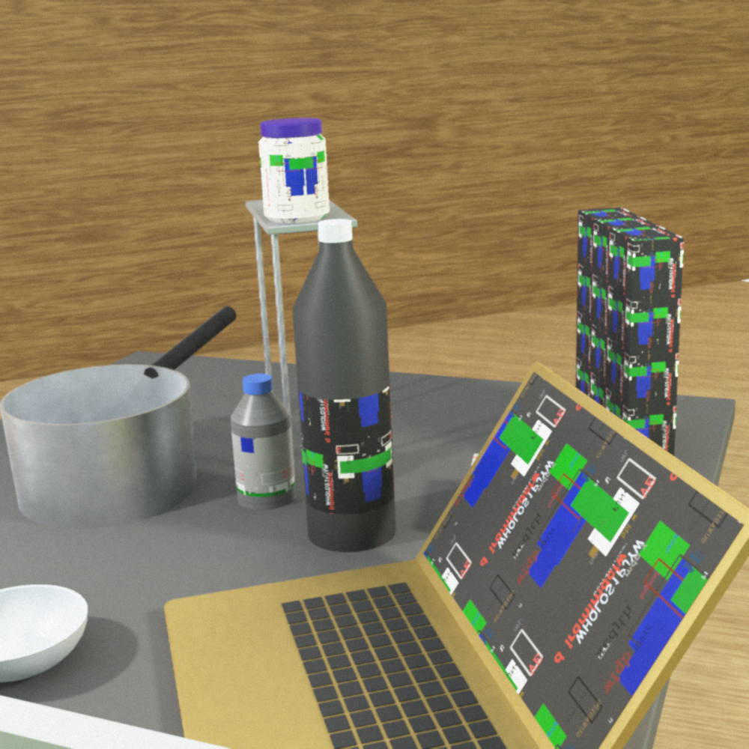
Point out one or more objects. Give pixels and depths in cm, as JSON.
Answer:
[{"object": "box", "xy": [629, 319], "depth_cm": 110.1}]

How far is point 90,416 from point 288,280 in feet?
10.436

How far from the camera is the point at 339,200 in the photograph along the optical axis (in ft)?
14.468

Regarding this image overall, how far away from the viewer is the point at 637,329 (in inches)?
43.29

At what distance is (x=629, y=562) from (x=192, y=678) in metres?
0.342

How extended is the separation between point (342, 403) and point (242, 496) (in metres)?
0.215

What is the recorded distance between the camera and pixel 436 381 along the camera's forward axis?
1.527 meters

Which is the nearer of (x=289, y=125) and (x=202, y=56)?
(x=289, y=125)

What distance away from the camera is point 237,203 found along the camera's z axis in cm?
427.5

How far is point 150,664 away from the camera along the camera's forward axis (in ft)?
2.872

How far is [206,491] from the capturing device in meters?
1.198

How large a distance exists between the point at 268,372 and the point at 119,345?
306.4cm

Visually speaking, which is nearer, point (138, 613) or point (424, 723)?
point (424, 723)

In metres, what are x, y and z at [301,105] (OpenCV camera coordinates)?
(-0.285, -1.050, 4.251)

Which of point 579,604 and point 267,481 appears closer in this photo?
point 579,604

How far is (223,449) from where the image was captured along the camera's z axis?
1318 millimetres

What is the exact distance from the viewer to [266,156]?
1123 mm

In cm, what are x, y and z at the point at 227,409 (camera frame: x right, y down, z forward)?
(-19.6, 4.6, 145.4)
